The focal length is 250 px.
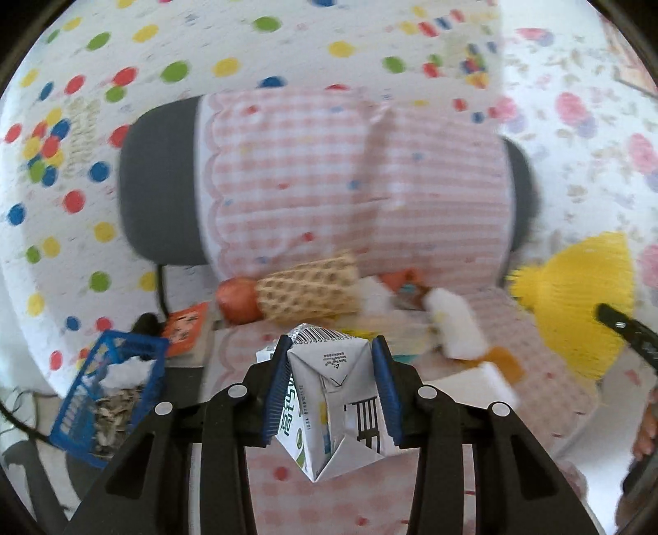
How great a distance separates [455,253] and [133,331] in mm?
569

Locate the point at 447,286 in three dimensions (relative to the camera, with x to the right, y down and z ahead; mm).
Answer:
(241, 13, 481)

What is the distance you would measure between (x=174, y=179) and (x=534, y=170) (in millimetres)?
896

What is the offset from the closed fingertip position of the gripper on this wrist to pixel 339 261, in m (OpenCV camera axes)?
(0.012, -0.059, 0.198)

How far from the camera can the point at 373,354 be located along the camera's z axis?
0.110 meters

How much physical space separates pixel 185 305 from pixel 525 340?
2.239 feet

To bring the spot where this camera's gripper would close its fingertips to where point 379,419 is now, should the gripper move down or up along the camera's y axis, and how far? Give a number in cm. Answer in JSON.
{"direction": "down", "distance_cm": 3.4}

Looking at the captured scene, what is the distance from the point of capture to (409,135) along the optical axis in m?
0.355

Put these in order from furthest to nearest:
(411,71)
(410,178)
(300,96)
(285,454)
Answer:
(411,71)
(410,178)
(300,96)
(285,454)

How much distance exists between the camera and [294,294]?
32.5 cm

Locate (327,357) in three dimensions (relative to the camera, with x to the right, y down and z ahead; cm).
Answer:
(-0.1, 3.4, 10.7)

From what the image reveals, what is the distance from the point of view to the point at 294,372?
10.3cm

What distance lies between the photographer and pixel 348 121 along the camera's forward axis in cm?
31.6

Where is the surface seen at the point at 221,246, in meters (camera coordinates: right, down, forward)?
(-0.165, -0.050, 0.355)

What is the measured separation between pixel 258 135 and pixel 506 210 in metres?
0.491

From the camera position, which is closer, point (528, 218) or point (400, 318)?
point (400, 318)

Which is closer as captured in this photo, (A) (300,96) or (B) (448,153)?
(A) (300,96)

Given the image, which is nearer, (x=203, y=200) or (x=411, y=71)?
(x=203, y=200)

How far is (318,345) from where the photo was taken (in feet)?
0.354

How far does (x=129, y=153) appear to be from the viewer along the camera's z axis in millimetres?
272

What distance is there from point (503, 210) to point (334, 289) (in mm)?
405

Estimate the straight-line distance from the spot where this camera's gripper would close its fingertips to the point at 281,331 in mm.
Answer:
244

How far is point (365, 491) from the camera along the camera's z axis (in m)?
0.162

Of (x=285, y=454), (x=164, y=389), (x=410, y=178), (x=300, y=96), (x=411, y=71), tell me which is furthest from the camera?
(x=411, y=71)

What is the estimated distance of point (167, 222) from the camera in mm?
321

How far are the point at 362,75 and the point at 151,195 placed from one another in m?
0.450

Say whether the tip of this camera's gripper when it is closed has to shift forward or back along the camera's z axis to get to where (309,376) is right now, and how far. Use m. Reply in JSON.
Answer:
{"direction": "back", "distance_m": 0.027}
